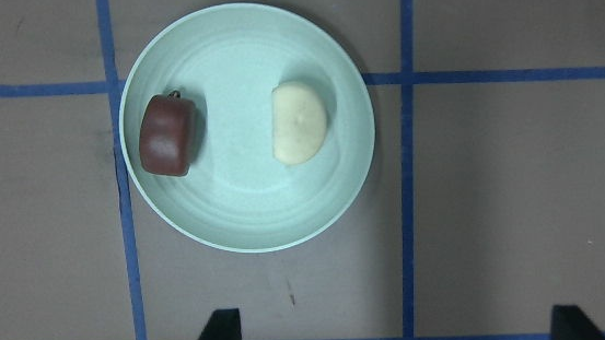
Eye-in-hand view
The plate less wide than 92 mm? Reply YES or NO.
NO

